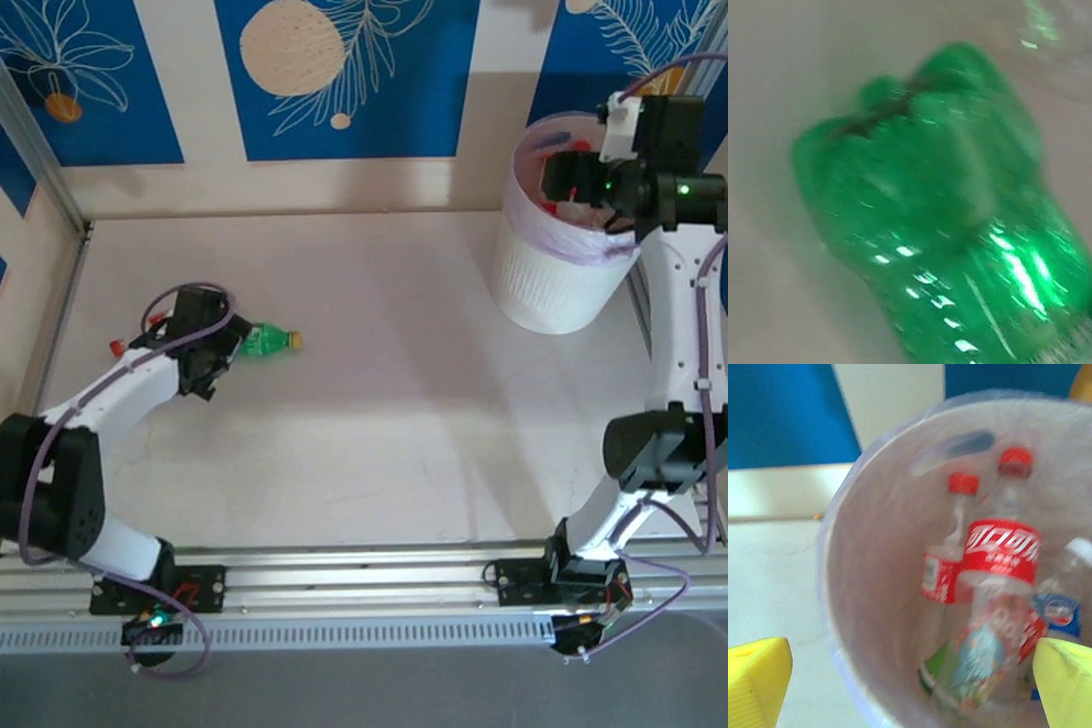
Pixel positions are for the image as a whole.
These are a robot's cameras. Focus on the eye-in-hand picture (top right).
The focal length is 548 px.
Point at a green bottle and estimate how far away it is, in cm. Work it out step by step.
Location: (974, 306)
Endpoints: (900, 342), (1087, 249)
Size in the image = √((1087 − 900)² + (342 − 249)²) = 209 px
Physical size ≈ 5.4 cm
Depth = focal length × physical size ÷ size in the image = 548 × 5.4 ÷ 209 = 14.2 cm
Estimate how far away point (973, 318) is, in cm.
13.1
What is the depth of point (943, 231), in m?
0.12
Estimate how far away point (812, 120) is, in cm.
15.9
